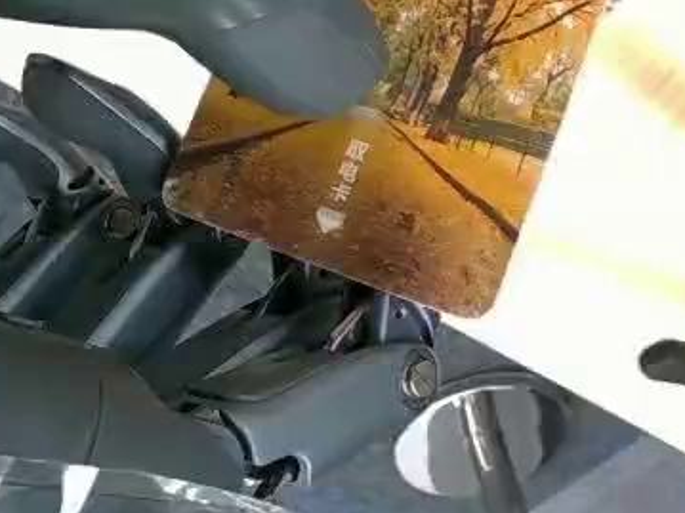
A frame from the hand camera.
the surface at (348, 229) depth estimate:
13cm.
depth to the surface at (395, 191):
13cm.
the surface at (502, 180) ↔ the surface at (273, 128) distance:
4cm.
the surface at (241, 216)–the surface at (348, 229) distance:
2cm.
camera-to-surface at (502, 180) distance:
12cm.
the surface at (241, 216) camera distance:
13cm.
the surface at (342, 222) ↔ the surface at (395, 191) distance:
1cm.
